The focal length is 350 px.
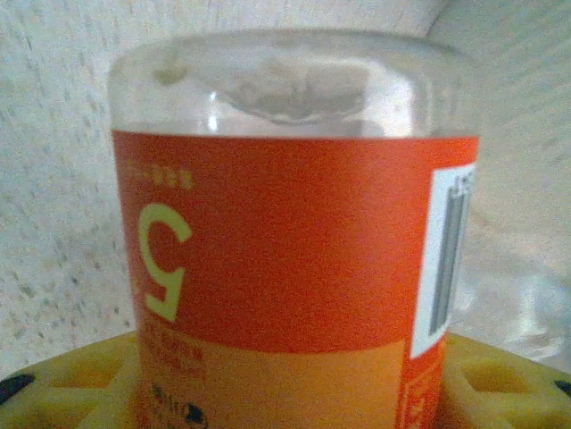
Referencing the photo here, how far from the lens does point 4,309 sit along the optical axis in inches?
5.70

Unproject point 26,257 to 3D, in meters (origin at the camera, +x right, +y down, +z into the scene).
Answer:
(-0.113, 0.019, 0.150)

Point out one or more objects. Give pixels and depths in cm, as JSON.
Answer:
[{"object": "orange-labelled plastic bottle", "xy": [285, 223], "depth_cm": 4.6}]

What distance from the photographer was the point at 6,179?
149mm

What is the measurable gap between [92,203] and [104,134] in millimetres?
34

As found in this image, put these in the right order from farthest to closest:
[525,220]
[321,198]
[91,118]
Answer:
[525,220] → [91,118] → [321,198]

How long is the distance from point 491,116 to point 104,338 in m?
0.25

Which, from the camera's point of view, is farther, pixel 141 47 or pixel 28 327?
pixel 141 47

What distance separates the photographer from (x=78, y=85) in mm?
164

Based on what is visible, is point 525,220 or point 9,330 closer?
point 9,330

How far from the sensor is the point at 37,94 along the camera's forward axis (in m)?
0.16

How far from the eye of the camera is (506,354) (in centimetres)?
7.2

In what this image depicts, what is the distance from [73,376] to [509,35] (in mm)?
250

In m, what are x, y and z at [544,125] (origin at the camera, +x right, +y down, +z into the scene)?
(0.145, -0.050, 0.193)

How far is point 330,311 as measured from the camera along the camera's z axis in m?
0.05

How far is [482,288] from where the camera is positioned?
28.6 centimetres

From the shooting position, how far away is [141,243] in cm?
5.5

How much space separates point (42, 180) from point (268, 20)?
0.514ft
